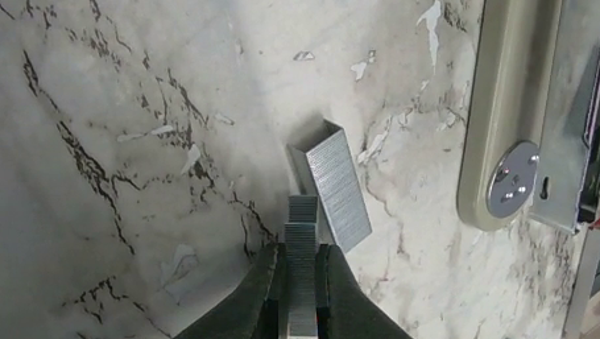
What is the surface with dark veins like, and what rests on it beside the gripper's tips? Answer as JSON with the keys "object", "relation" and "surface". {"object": "strip of staples", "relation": "on", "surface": "white marble-patterned surface"}
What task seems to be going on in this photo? A strip of staples is being picked up or handled, perhaps to load a stapler.
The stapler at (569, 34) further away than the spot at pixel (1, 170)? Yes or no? Yes.
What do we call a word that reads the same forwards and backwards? A palindrome
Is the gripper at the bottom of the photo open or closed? The gripper is closed on something.
